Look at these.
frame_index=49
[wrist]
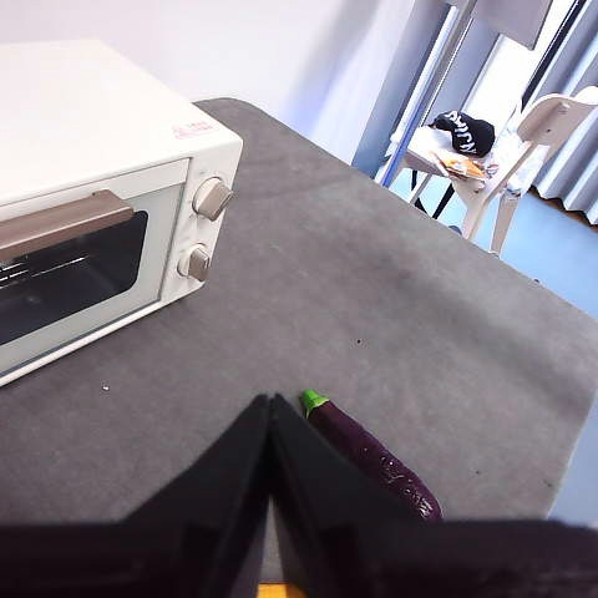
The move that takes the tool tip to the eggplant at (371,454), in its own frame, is 9 centimetres to the right, 23 centimetres down and 31 centimetres forward.
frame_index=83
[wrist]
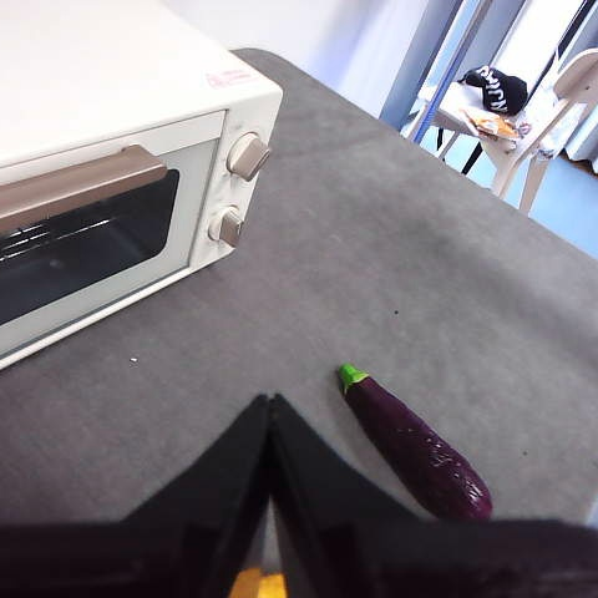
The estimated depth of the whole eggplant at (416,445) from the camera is 46 centimetres.
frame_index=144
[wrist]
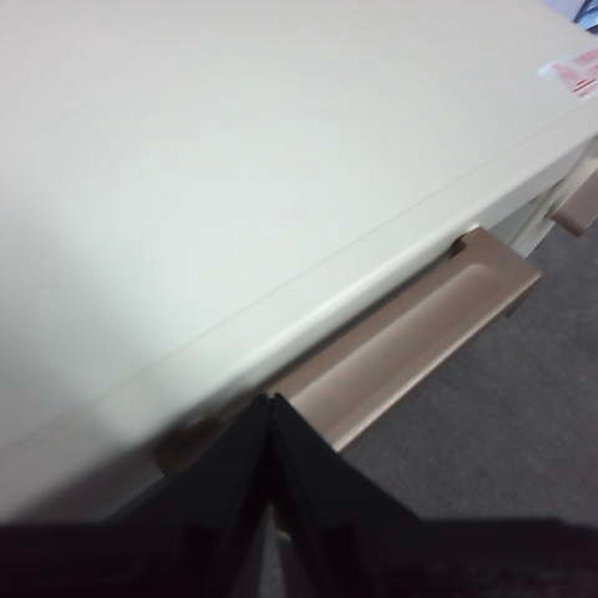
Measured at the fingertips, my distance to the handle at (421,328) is 7 centimetres.
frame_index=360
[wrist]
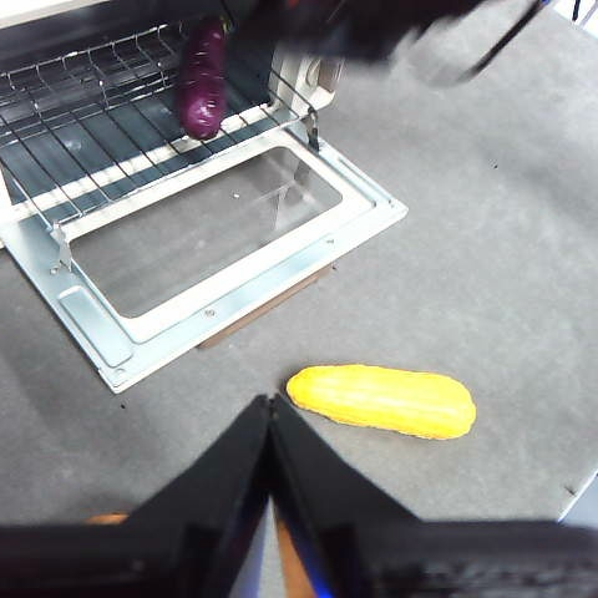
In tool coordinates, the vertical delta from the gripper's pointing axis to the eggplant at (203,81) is 8 centimetres up.
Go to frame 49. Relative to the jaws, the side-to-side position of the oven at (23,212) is 16 centimetres to the left.
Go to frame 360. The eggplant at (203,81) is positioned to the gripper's left.
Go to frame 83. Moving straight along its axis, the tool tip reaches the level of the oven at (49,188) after 21 centimetres.
